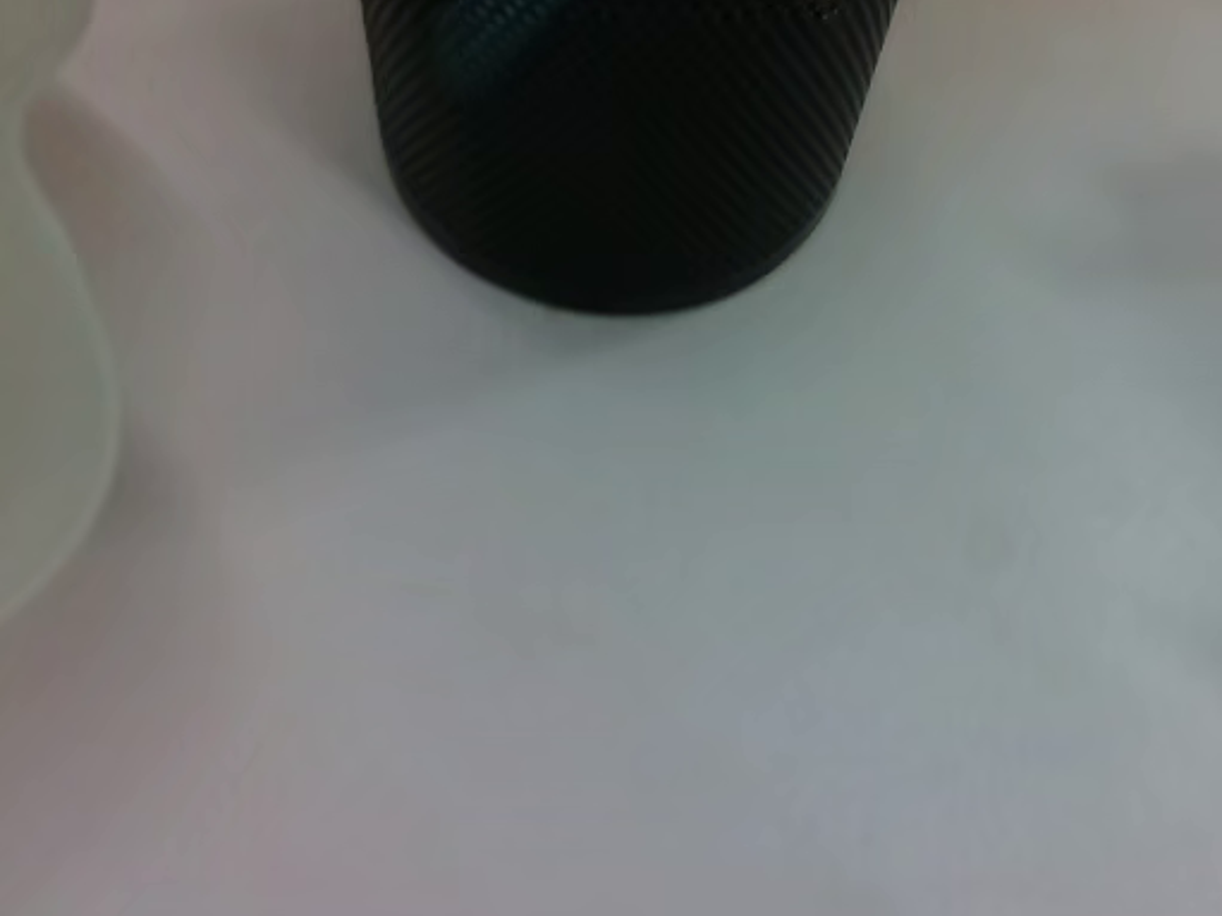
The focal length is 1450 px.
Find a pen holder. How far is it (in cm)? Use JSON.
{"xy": [622, 34], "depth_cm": 18.1}
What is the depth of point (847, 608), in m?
0.22
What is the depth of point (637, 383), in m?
0.23
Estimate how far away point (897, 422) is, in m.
0.23
